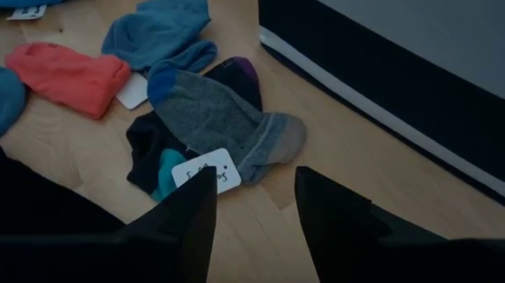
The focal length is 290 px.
Input: After the white card tag at (27, 13) and the grey sock at (210, 118) trade places, the white card tag at (27, 13) ends up on which side of where it started in the image, right or left? Return JSON.
Output: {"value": "right"}
Input: Which way, right or left, should the view swing so the shot moves off the grey sock at (210, 118) and onto the white card tag at (27, 13)? Return JSON.
Output: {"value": "left"}
Input: If the wrist turned the camera toward the grey-blue garment at (152, 39), would it be turning left or right? Return JSON.
Output: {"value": "left"}
